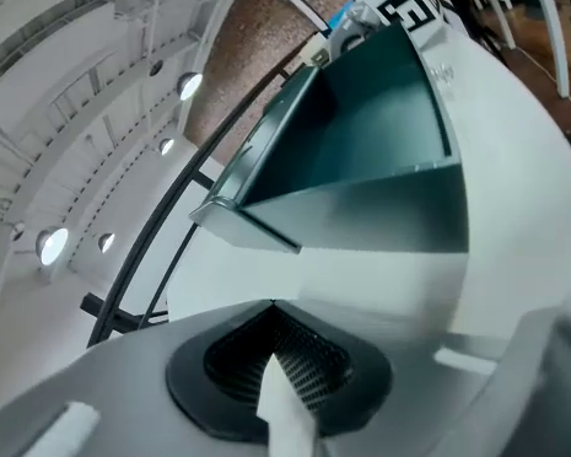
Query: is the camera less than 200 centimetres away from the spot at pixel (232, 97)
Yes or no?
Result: no
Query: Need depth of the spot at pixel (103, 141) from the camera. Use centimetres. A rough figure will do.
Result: approx. 234 centimetres
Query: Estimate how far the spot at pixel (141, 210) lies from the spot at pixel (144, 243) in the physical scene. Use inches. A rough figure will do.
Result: approx. 188 inches
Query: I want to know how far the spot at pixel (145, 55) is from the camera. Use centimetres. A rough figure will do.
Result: approx. 181 centimetres
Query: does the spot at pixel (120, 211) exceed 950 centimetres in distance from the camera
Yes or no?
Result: no
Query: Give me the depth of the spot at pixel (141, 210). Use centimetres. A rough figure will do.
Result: approx. 421 centimetres
